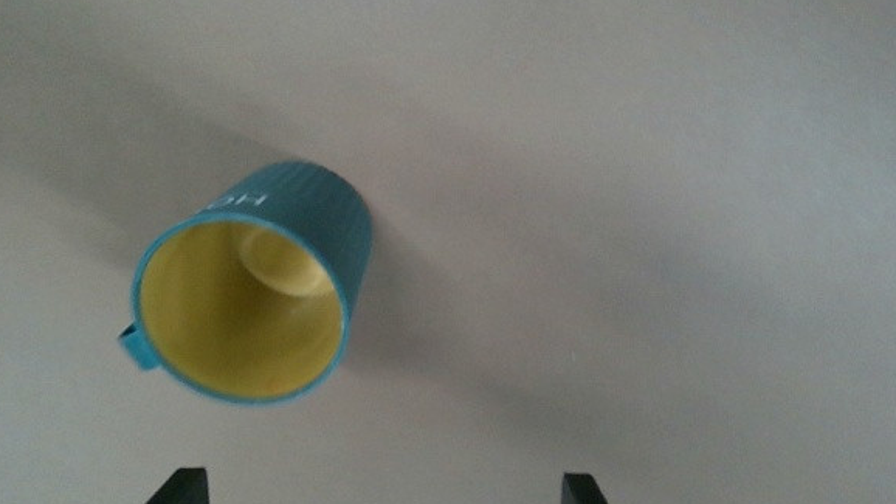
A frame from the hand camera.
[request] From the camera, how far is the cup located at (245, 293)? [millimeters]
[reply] About 298mm.
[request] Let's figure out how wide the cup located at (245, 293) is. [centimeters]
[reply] About 7.8cm.
